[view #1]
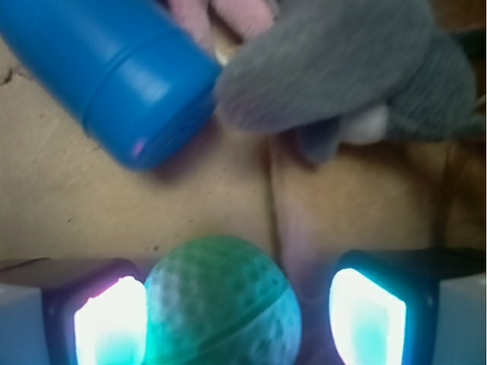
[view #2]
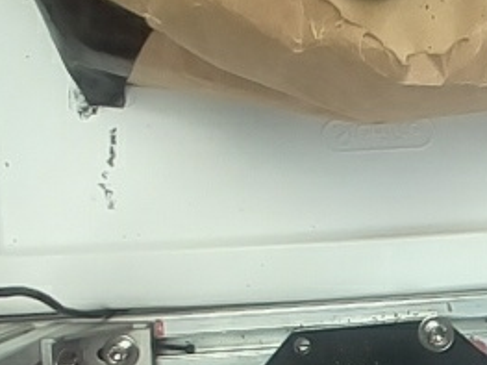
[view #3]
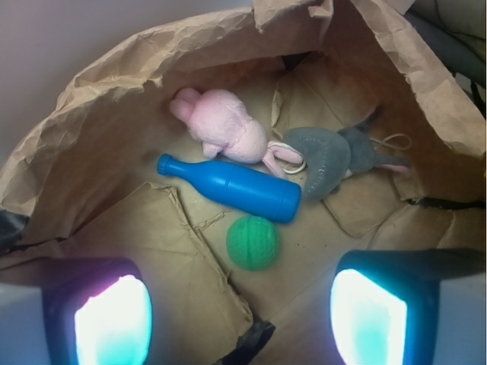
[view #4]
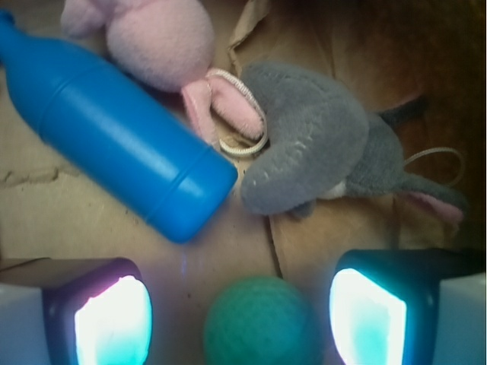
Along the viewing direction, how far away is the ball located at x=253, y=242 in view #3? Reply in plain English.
Measured from the camera, the ball located at x=253, y=242 in view #3 is 16.9 centimetres away.
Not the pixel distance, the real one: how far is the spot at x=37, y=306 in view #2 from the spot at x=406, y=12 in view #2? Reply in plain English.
A string stretched from the spot at x=37, y=306 in view #2 to the spot at x=406, y=12 in view #2 would measure 20.7 centimetres.
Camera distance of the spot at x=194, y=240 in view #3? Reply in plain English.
The camera sees the spot at x=194, y=240 in view #3 at a depth of 20.0 centimetres.
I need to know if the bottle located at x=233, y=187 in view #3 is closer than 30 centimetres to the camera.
yes
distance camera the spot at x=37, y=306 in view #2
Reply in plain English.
Relative to the camera, the spot at x=37, y=306 in view #2 sits at a depth of 26.9 centimetres.
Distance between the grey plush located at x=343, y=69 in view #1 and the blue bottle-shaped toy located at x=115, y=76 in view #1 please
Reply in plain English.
Measured point to point, the grey plush located at x=343, y=69 in view #1 and the blue bottle-shaped toy located at x=115, y=76 in view #1 are 3.8 centimetres apart.
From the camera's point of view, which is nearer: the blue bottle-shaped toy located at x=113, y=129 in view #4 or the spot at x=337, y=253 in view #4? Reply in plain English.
Of the blue bottle-shaped toy located at x=113, y=129 in view #4 and the spot at x=337, y=253 in view #4, nearest the camera position is the blue bottle-shaped toy located at x=113, y=129 in view #4.
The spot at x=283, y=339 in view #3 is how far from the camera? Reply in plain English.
The depth of the spot at x=283, y=339 in view #3 is 18.9 centimetres.
